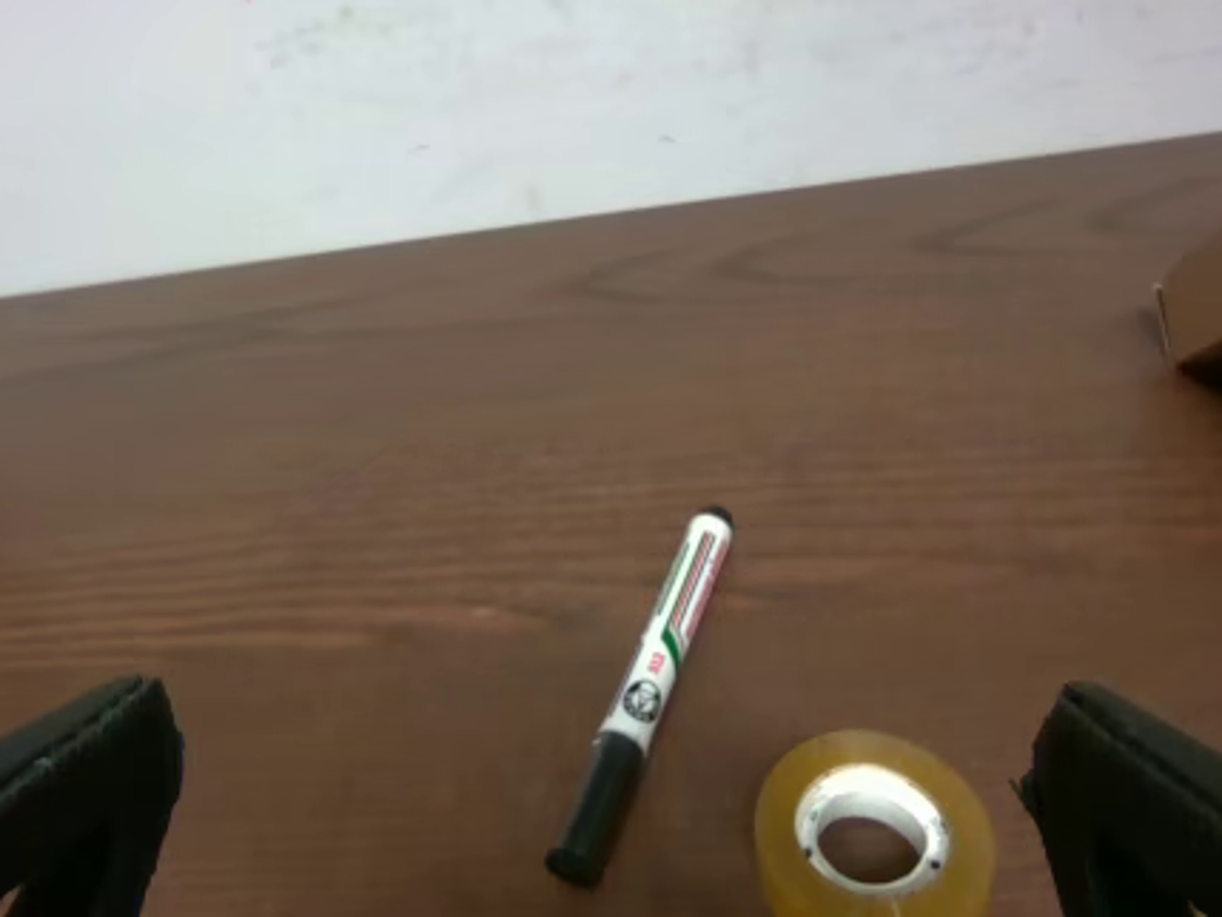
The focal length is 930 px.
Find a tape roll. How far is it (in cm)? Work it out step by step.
Pixel: (864, 776)
Edges: (756, 824), (989, 824)
Apparent size = 989 − 756 = 233 px
Physical size ≈ 5.5 cm
Distance from the camera = focal length × physical size / apparent size = 930 × 5.5 / 233 = 22.0 cm
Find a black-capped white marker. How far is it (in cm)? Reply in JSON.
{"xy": [625, 736], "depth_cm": 25.9}
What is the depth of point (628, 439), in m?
0.400
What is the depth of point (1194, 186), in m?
0.522
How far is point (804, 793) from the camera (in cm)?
23.1
